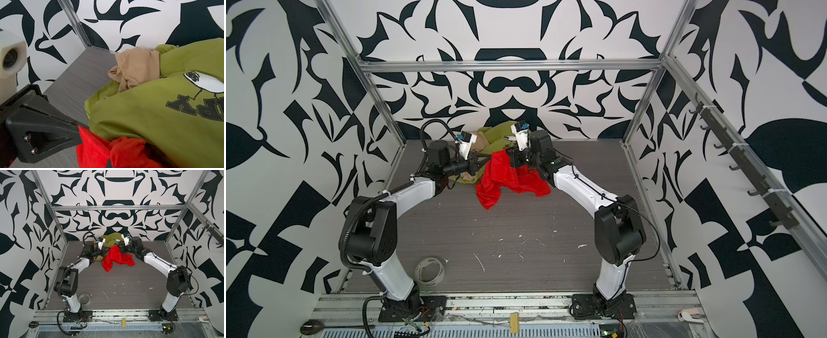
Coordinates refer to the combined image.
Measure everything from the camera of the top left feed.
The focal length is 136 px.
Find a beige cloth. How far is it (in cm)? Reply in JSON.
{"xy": [133, 69], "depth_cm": 37.8}
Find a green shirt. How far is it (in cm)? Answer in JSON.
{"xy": [203, 143], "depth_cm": 18.6}
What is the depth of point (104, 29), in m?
0.582
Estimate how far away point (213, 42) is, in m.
0.300
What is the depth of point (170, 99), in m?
0.233
